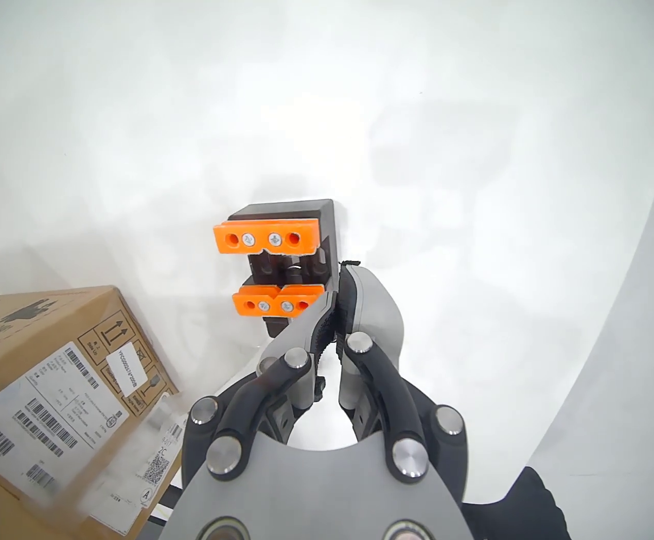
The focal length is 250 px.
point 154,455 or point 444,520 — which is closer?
point 444,520

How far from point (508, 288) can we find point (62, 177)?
36.8cm

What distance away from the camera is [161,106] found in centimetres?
16.0

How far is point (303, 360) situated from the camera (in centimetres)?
8.2

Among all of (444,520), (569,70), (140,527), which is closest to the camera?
(444,520)

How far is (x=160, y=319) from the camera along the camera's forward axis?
0.26m

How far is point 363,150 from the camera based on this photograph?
0.15m

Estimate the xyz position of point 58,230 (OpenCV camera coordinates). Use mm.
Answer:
(-267, -39, 231)

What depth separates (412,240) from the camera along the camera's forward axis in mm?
167

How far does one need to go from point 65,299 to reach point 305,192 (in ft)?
0.88

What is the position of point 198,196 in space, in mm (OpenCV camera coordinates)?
(-96, -53, 184)

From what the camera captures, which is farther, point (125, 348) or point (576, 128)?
point (125, 348)

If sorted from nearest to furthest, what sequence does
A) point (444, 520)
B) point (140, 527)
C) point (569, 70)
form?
point (444, 520)
point (569, 70)
point (140, 527)

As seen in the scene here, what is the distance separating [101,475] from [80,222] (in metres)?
0.24

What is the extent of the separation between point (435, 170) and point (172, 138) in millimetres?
175

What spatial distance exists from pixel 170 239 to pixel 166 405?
21.9 centimetres

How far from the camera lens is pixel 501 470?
258 mm

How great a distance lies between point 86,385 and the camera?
0.703ft

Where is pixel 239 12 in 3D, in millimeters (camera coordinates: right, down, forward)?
(-48, -141, 129)

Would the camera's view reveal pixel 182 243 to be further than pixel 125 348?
No

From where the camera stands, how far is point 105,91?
16.2cm

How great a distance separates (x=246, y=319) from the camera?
23.0 centimetres

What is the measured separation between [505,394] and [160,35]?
0.36 m
